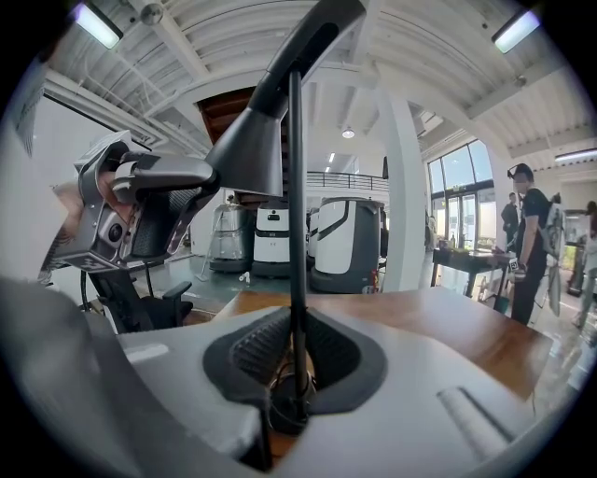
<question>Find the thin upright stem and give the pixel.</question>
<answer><296, 234></answer>
